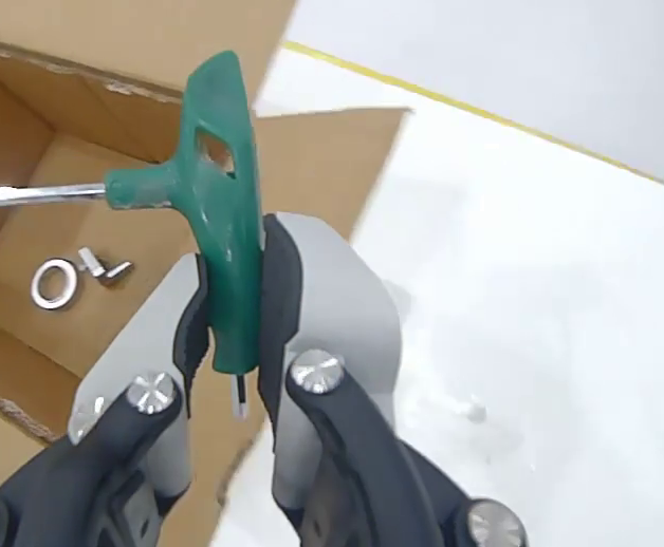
[request] the spot at (309, 500) vs the green T-handle wrench located at (222, 186), which is further away
Options: the green T-handle wrench located at (222, 186) | the spot at (309, 500)
[reply] the green T-handle wrench located at (222, 186)
[request] the spot at (357, 177) vs the spot at (143, 449), which is further away
Options: the spot at (143, 449) | the spot at (357, 177)
[reply] the spot at (357, 177)
[request] the spot at (541, 392) vs the spot at (19, 498), which is further away
Options: the spot at (541, 392) | the spot at (19, 498)
[reply] the spot at (541, 392)
